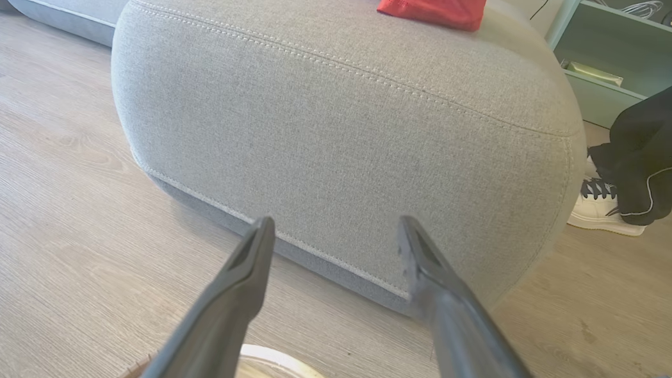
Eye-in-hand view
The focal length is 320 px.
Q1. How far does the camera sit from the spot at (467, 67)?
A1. 28.0 cm

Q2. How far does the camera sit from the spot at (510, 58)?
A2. 30.8 cm

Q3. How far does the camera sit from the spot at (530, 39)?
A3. 40.2 cm

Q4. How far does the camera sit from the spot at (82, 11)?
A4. 89.2 cm

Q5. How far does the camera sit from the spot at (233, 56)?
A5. 31.1 cm

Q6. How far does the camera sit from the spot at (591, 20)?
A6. 114.8 cm

